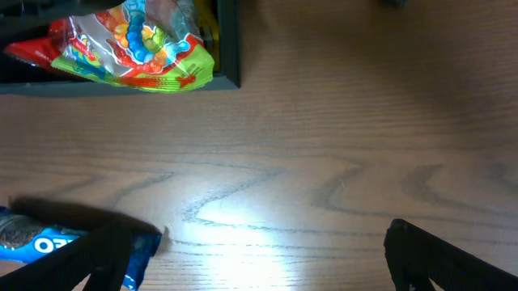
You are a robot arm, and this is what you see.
The left/right displacement of the Oreo packet at (x=31, y=238) relative to the tool tip is two hundred twenty-one millimetres to the left.
